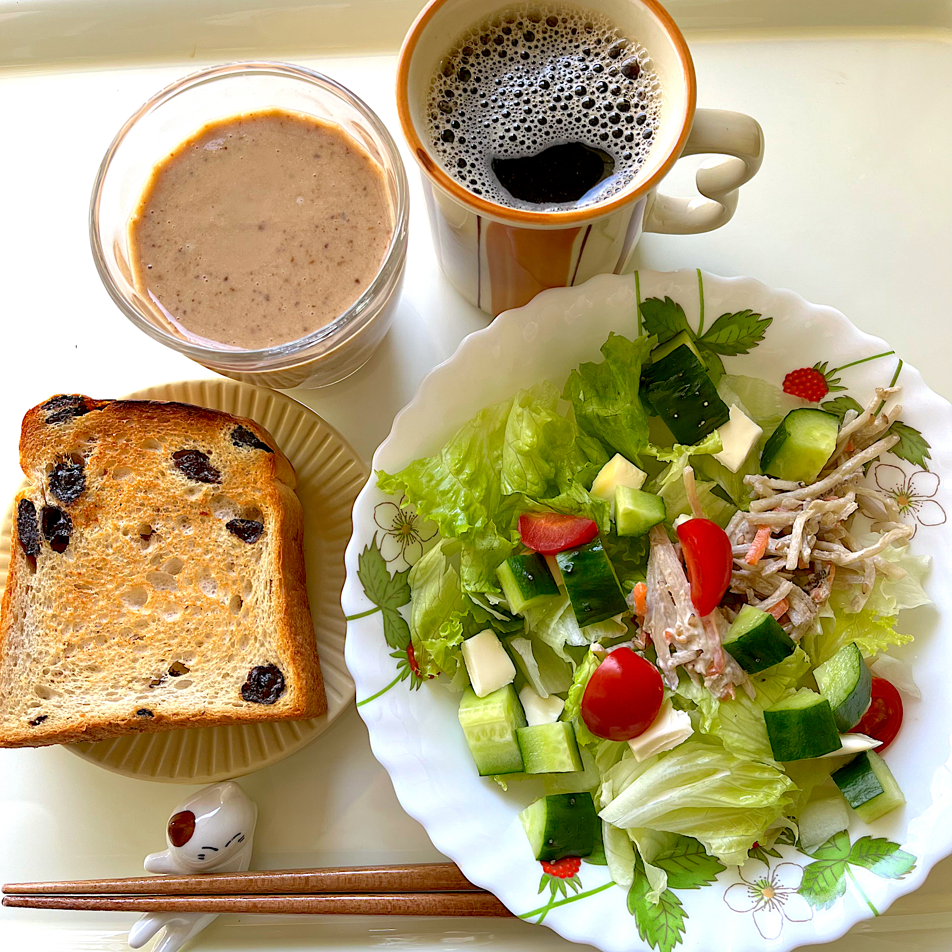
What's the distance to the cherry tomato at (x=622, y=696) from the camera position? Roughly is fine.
0.35 metres
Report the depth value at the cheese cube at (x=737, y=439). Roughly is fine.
0.38 metres
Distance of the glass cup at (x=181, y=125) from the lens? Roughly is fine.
0.40 metres
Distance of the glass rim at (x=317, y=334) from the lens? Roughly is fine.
0.37 metres
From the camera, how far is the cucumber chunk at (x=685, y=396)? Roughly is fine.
0.38 metres
